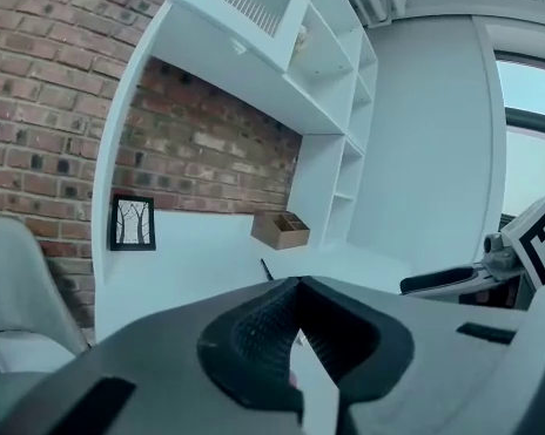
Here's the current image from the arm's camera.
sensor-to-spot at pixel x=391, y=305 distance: 6.7 cm.
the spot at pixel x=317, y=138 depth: 74.2 cm.
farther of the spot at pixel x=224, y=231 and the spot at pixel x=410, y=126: The spot at pixel x=410, y=126.
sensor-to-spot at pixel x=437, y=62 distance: 63.8 cm.
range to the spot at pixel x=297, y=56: 59.4 cm.
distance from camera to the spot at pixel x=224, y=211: 73.8 cm.
